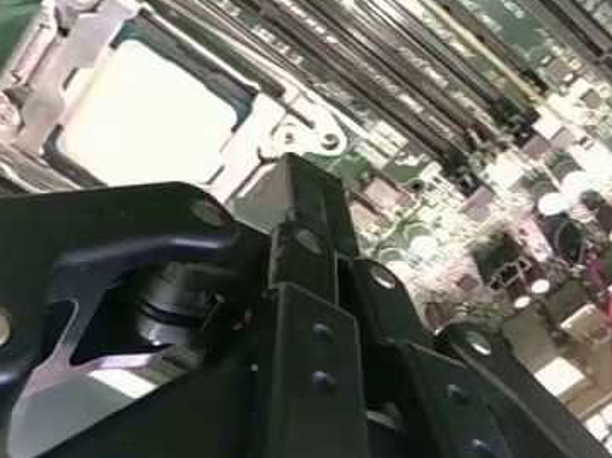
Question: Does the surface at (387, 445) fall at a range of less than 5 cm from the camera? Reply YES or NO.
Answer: NO

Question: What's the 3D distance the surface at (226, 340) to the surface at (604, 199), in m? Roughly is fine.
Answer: 0.16

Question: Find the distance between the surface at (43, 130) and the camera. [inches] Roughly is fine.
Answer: 8

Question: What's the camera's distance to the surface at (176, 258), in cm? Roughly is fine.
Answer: 10

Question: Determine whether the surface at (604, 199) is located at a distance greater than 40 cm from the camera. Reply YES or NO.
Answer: NO

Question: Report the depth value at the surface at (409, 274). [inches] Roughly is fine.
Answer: 9

